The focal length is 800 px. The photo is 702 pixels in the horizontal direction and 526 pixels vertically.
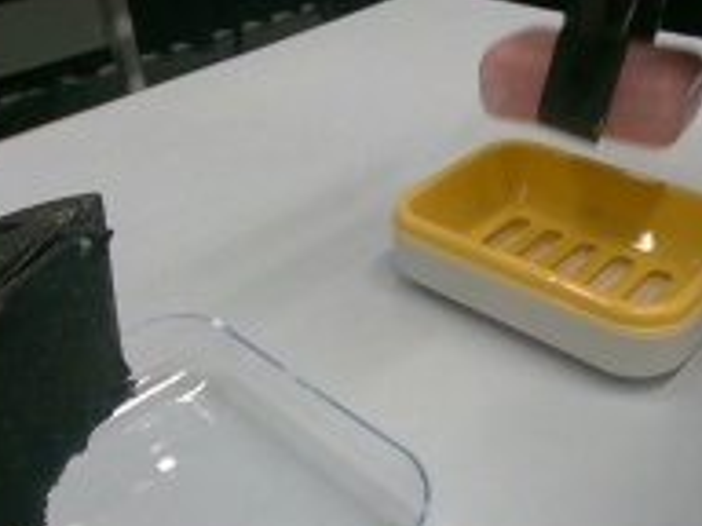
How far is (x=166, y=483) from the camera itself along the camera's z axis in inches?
10.47

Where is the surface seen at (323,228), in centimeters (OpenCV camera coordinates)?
(-1.3, -1.7, 39.0)

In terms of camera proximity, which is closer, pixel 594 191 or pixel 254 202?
pixel 594 191

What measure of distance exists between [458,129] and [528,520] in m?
0.280

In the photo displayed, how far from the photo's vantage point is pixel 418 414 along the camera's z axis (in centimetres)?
28.0

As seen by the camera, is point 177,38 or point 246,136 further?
point 177,38

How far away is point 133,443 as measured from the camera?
0.923 ft

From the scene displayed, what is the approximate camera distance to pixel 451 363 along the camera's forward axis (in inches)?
11.78

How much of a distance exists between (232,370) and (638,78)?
7.14 inches

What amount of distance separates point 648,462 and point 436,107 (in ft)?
0.987

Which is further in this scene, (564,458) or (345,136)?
(345,136)

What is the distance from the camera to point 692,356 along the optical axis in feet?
0.948

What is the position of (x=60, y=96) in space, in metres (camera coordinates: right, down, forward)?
(-0.809, -0.469, 2.277)

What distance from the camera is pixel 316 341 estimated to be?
1.044 feet

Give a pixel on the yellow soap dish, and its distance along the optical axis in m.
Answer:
(575, 250), 0.336 m

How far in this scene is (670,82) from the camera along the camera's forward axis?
0.259 meters

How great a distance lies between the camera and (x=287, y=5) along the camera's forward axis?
2562 millimetres

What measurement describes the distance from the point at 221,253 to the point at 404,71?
0.243m
